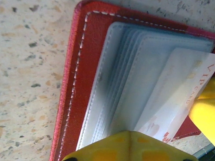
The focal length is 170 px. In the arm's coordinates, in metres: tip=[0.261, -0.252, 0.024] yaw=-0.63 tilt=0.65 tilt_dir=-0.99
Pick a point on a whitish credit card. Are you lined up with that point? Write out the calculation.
Whitish credit card: pixel (188, 89)
Spot straight below the gripper: (115, 121)
Offset right in the picture ≈ 0.045 m
Offset up in the picture ≈ 0.014 m
Picture right, in the arm's axes = (cos(yaw), sin(yaw)) = (cos(-0.63), sin(-0.63)) = (0.808, -0.589)
Picture up, in the arm's axes = (-sin(yaw), cos(yaw)) = (0.589, 0.808)
Move = offset right × picture right + offset up × picture up = 0.045 × (0.808, -0.589) + 0.014 × (0.589, 0.808) = (0.045, -0.015) m
Goal = tip + move = (0.261, -0.252) + (0.045, -0.015) = (0.306, -0.267) m
Length of the move = √(0.045² + (-0.015)²) = 0.047 m
Lined up (within 0.02 m)? 0.047 ≥ 0.02, so no
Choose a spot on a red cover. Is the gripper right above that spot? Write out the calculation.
Red cover: pixel (81, 87)
Spot straight below the gripper: (115, 121)
Offset right in the picture ≈ -0.016 m
Offset up in the picture ≈ 0.043 m
Picture right, in the arm's axes = (cos(yaw), sin(yaw)) = (cos(-0.63), sin(-0.63)) = (0.808, -0.589)
Picture up, in the arm's axes = (-sin(yaw), cos(yaw)) = (0.589, 0.808)
Move = offset right × picture right + offset up × picture up = -0.016 × (0.808, -0.589) + 0.043 × (0.589, 0.808) = (0.012, 0.044) m
Goal = tip + move = (0.261, -0.252) + (0.012, 0.044) = (0.273, -0.208) m
Length of the move = √(0.012² + 0.044²) = 0.046 m
Lined up (within 0.02 m)? 0.046 ≥ 0.02, so no
